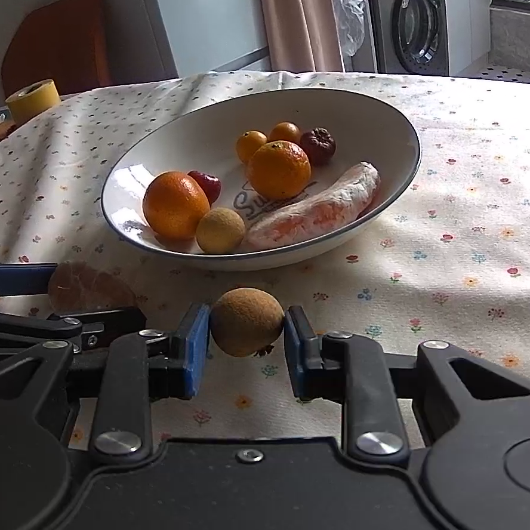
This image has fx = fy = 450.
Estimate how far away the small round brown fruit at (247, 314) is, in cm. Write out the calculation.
Real size ≈ 2.1 cm
Edges: (247, 287), (247, 356)
Size in the image = 356 - 287 = 69 px
Depth = focal length × real size / size in the image = 450 × 2.1 / 69 = 13.7 cm
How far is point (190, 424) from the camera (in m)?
0.175
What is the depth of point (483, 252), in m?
0.217
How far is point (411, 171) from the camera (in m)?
0.226
